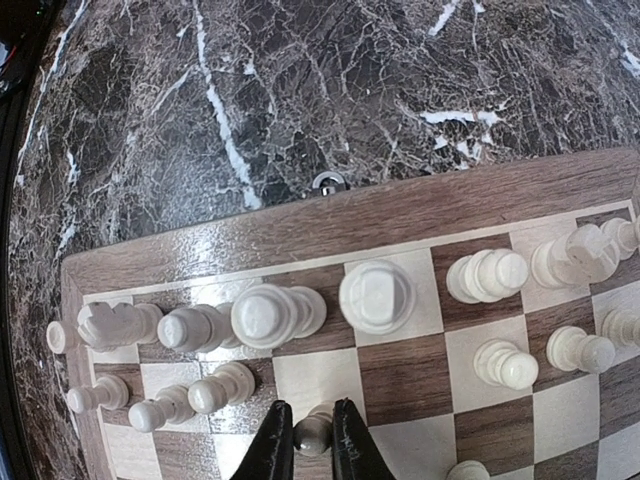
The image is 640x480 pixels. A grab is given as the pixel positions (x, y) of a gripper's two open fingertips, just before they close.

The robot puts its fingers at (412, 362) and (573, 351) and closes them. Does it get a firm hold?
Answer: No

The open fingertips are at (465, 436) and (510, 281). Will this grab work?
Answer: No

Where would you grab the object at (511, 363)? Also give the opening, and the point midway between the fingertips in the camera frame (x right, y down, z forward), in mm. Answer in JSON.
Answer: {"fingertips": [[458, 375], [538, 354]], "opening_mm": 29, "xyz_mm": [62, 41, 96]}

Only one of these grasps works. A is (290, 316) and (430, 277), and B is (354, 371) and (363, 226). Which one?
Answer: B

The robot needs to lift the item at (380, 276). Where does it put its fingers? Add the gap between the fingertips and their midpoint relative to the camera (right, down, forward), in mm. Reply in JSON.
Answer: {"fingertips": [[367, 216], [389, 384]], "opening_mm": 47, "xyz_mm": [19, 16, 91]}

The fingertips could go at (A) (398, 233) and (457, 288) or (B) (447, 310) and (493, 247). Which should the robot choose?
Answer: B

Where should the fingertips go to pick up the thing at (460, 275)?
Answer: [[458, 227], [482, 336]]

